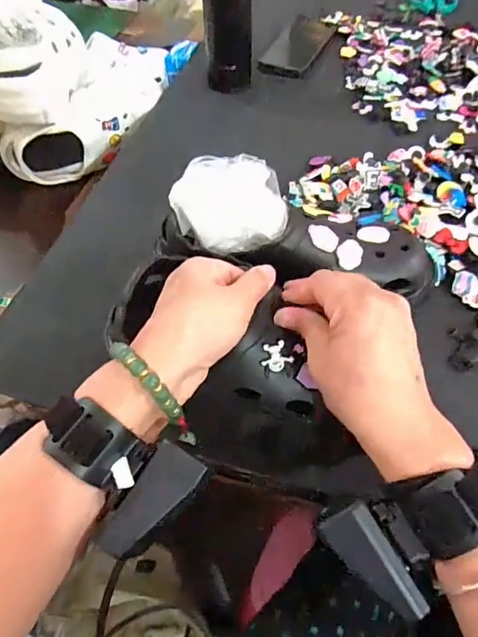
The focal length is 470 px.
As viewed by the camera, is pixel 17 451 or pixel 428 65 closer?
pixel 17 451

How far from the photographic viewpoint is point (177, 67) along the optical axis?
2.495 feet

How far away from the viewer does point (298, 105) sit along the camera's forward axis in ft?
2.19

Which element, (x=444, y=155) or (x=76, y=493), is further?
(x=444, y=155)

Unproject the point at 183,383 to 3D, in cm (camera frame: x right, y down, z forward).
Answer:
(-3.4, 4.1, 29.3)

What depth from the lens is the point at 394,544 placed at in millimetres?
259

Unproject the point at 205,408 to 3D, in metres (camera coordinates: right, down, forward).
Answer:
(-0.023, 0.062, 0.324)

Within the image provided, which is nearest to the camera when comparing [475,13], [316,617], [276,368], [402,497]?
[402,497]

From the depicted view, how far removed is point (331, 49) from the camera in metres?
0.74

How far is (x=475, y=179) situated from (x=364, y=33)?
380 millimetres

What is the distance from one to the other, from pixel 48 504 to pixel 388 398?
19.4 centimetres

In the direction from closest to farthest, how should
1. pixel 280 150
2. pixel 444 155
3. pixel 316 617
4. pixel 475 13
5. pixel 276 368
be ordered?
pixel 276 368
pixel 316 617
pixel 444 155
pixel 280 150
pixel 475 13

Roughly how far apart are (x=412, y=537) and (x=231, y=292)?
176 mm

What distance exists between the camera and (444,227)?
1.585 ft

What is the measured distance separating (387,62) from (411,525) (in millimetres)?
668

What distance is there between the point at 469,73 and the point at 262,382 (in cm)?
57.1

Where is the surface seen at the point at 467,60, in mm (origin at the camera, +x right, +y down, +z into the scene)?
(315, -356, 649)

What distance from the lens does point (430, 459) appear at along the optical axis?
0.25 metres

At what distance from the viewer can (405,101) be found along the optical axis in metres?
0.64

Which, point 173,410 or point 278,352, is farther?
point 278,352

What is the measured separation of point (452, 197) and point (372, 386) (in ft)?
1.08

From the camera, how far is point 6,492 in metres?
0.25

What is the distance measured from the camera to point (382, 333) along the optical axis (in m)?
0.27
